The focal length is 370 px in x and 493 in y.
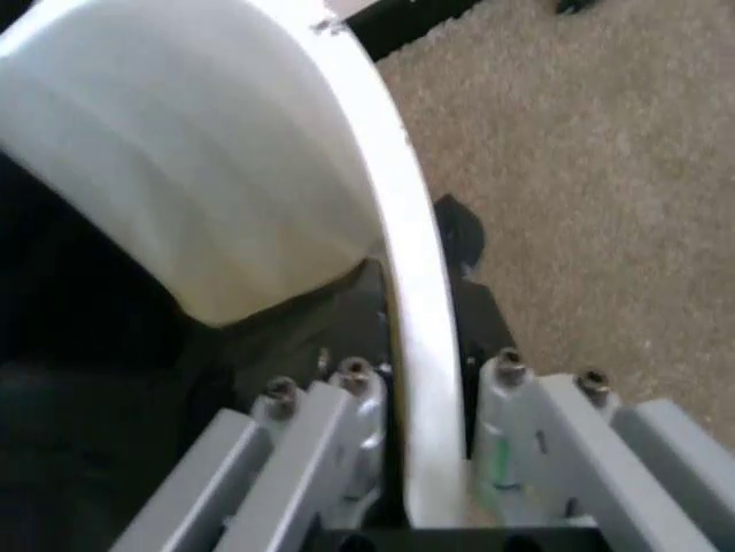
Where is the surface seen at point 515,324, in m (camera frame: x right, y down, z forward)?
(0.137, 0.032, 0.335)

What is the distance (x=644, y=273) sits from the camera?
1.035 feet

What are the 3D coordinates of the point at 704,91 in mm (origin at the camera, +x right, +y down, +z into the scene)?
(308, -125, 333)

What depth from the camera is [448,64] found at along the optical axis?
40.9 centimetres

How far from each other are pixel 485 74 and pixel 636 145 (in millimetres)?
152

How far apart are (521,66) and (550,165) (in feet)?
0.29

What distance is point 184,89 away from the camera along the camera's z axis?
0.16m

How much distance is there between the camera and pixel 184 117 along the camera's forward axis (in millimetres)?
173

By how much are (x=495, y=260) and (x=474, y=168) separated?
0.08m

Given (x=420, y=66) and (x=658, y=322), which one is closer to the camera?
(x=658, y=322)

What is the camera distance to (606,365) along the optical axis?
0.31m

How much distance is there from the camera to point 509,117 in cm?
37.9

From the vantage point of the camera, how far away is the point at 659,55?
0.35 metres

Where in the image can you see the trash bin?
[401, 265]

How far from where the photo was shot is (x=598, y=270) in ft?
1.07

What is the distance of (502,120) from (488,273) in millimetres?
123
